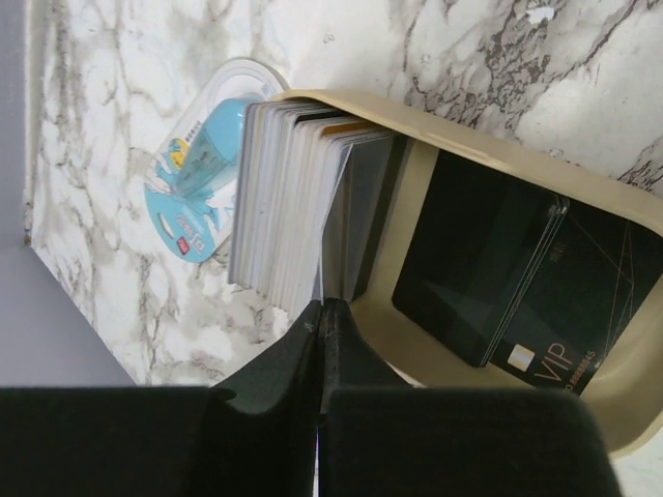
**What's the range from the camera to point [2, 221]? [inches] Round it.**
20 inches

**How far off is point [306, 296] from point [232, 98]? [inches] Round it.**
5 inches

**Compute the norm of the vector from point [2, 221] to point [433, 280]. [inches] Round it.**
20 inches

**Which of point [306, 296] and point [232, 98] is at the front, depth-wise?**
point [306, 296]

**Work out how far point [452, 377] is from the camera's viewpoint. [inches] Round it.**
8 inches

**Measure point [636, 328] to point [345, 198], straight line. [inches] Round it.**
5 inches

**Order point [433, 280] and point [345, 198] by distance to the camera: which is closest?**
point [345, 198]

